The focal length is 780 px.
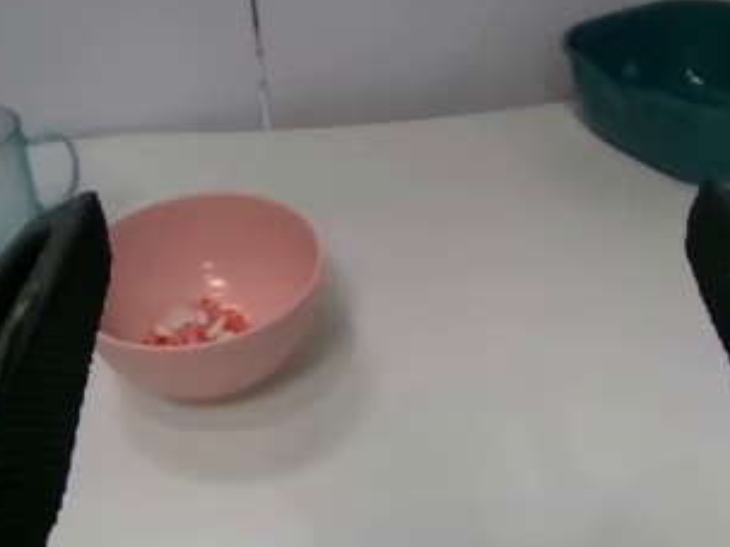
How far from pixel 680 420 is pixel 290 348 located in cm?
21.9

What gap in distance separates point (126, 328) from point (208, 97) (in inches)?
12.77

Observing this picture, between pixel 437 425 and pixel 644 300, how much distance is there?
0.588 feet

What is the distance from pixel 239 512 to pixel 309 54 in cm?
46.2

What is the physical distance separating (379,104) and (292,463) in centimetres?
44.2

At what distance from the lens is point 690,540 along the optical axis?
0.378 m

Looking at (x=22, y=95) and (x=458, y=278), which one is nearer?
(x=458, y=278)

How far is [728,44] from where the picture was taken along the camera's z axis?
0.722m

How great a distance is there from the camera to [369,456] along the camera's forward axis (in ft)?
1.386

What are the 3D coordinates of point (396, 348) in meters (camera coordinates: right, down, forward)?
(0.019, 0.046, 0.489)

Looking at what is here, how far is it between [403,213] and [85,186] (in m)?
0.274

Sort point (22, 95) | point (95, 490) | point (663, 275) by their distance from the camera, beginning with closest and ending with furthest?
point (95, 490)
point (663, 275)
point (22, 95)

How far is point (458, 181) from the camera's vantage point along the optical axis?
64.7cm

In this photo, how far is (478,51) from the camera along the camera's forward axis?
753mm

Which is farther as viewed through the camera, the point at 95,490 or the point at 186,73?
the point at 186,73

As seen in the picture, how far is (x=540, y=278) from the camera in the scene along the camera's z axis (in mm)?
543

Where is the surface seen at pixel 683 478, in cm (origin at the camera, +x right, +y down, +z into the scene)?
(16.3, 10.5, 40.8)

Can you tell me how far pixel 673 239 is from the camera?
57.6 centimetres

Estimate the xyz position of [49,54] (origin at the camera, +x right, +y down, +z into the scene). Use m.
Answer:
(-0.283, -0.197, 0.680)

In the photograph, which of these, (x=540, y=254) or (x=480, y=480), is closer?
(x=480, y=480)

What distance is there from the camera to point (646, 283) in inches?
21.10

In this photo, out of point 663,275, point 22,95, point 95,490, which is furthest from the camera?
point 22,95

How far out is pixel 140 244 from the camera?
48.9 cm
